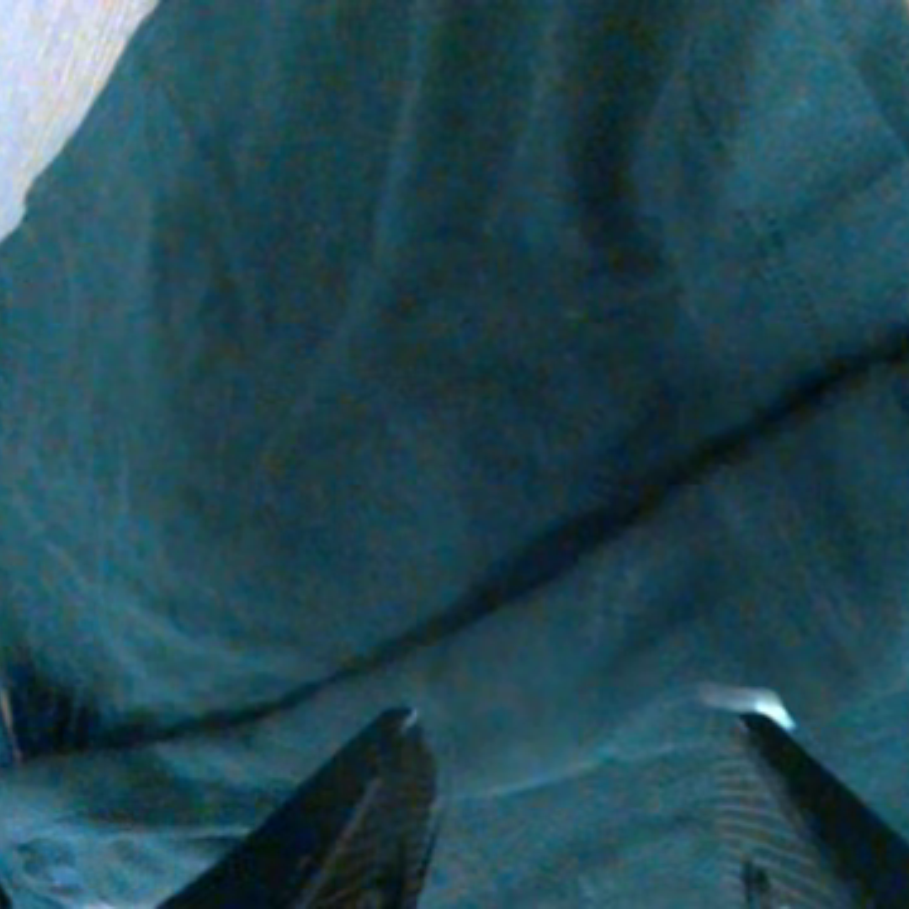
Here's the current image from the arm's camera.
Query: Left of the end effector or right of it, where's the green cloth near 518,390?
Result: Left, no doubt.
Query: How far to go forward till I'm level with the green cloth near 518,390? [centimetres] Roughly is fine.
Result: The green cloth near 518,390 is 8 centimetres ahead.
